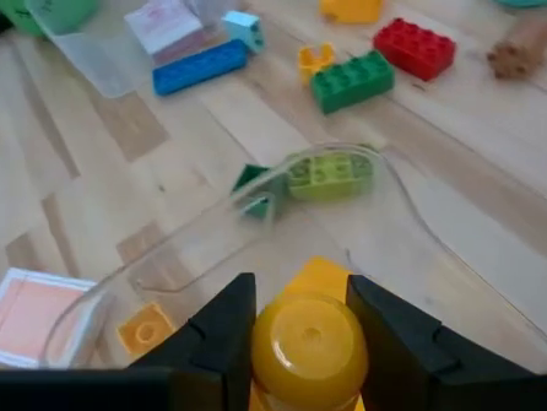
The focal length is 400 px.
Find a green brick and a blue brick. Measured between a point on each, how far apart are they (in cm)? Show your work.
Green brick: at (358, 79), depth ≈ 32.9 cm
Blue brick: at (206, 65), depth ≈ 40.8 cm
Difference in the image plane ≈ 14.4 cm
Depth difference = 40.8 − 32.9 = 7.9 cm
Distance = √(difference in the image plane² + depth difference²) = √(14.4² + 7.9²) = 16.4 cm
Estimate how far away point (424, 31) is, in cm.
33.5
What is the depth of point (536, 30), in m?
0.297
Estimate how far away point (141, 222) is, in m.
0.329
